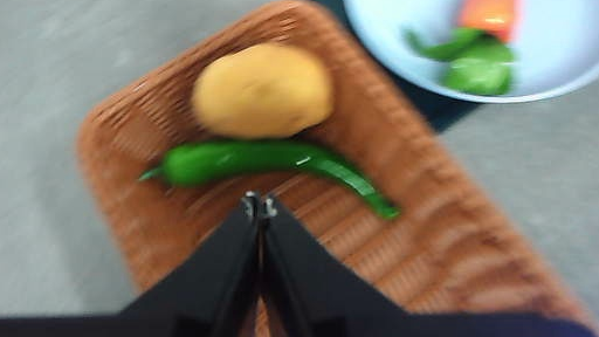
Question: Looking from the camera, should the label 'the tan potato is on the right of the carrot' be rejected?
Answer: Yes.

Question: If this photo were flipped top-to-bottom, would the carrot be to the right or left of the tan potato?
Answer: Right.

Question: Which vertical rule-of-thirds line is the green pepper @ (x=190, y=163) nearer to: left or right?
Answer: Left.

